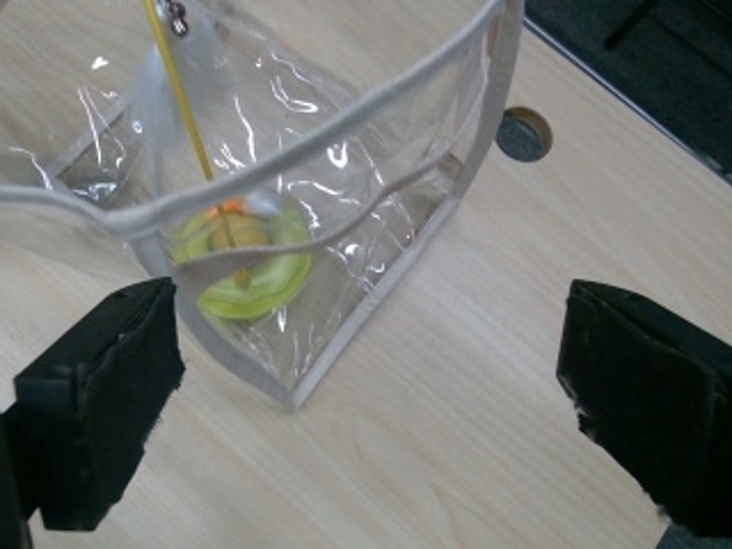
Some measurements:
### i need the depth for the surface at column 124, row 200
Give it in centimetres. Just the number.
34.7

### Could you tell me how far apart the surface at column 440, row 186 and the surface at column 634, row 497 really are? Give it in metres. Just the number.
0.259

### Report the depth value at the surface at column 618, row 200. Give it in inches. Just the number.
16.2

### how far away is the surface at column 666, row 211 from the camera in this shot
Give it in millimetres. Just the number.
418

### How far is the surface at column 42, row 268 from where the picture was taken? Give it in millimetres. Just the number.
328

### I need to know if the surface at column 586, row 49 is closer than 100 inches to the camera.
yes

